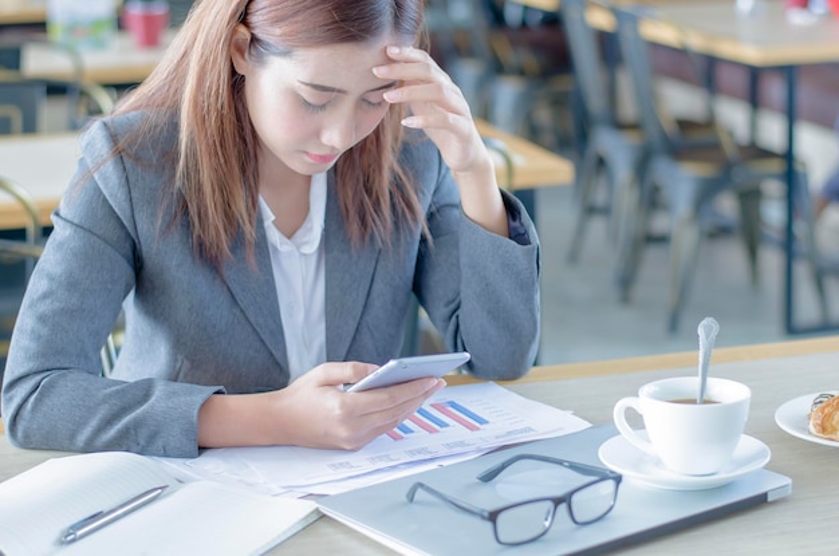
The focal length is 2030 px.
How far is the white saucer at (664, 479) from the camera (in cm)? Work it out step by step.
Opposite edges: (598, 458), (770, 458)
Physical size parallel to the image plane ≈ 15.3 cm
Size in the image = 770 − 598 = 172 px
Distance from the camera = focal length × physical size / size in the image = 2030 × 15.3 / 172 = 180.6 cm
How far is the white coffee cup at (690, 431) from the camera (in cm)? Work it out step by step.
Opposite edges: (613, 415), (749, 415)
Physical size parallel to the image plane ≈ 11.8 cm
Size in the image = 749 − 613 = 136 px
Distance from the camera = focal length × physical size / size in the image = 2030 × 11.8 / 136 = 176.1 cm
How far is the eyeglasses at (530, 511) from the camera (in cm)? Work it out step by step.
Opposite edges: (406, 497), (620, 476)
Physical size parallel to the image plane ≈ 18.4 cm
Size in the image = √((620 − 406)² + (497 − 476)²) = 215 px
Distance from the camera = focal length × physical size / size in the image = 2030 × 18.4 / 215 = 173.7 cm
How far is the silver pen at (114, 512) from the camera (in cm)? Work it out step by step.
Opposite edges: (57, 542), (168, 485)
Physical size parallel to the image plane ≈ 10.6 cm
Size in the image = √((168 − 57)² + (542 − 485)²) = 125 px
Distance from the camera = focal length × physical size / size in the image = 2030 × 10.6 / 125 = 172.1 cm
